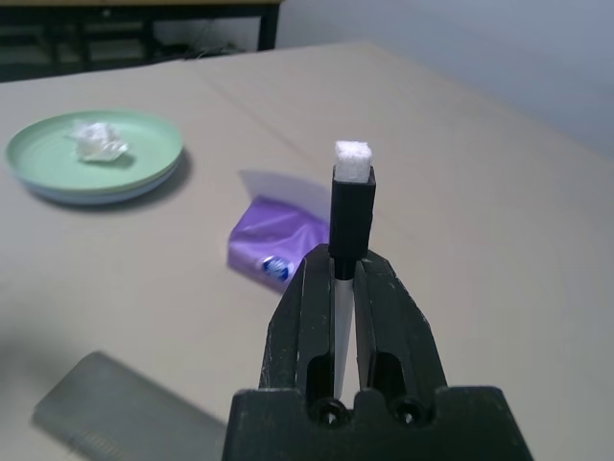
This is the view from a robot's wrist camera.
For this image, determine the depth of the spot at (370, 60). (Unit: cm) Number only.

102.0

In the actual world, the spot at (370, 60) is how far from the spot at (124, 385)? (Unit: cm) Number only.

99.0

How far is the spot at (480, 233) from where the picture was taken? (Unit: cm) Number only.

53.2

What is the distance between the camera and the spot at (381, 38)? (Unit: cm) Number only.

157.4

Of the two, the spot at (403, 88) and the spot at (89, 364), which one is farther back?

spot at (403, 88)

